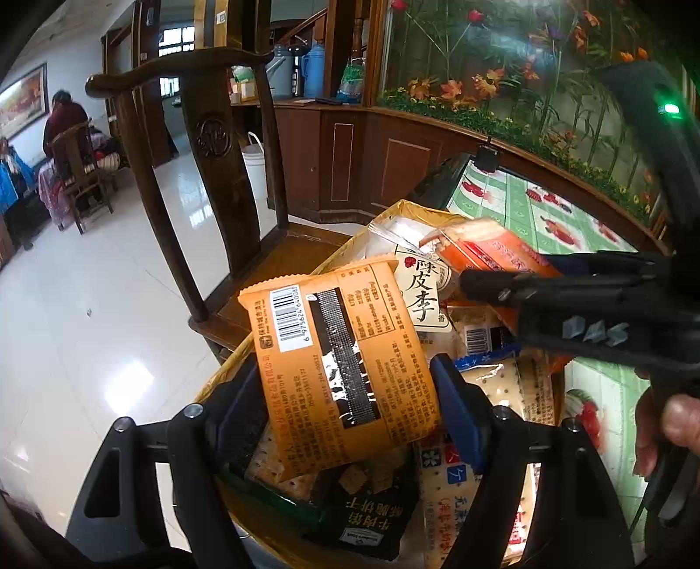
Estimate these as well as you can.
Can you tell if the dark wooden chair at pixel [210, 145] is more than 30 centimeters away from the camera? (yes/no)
yes
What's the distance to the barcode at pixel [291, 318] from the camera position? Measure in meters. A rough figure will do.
around 0.11 meters
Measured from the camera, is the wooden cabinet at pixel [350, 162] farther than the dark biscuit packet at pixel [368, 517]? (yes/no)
yes
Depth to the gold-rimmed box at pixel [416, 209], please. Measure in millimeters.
around 269 millimeters
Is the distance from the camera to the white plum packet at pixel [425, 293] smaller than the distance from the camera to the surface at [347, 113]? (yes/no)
yes
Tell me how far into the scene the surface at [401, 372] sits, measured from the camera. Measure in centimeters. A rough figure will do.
around 10 centimeters
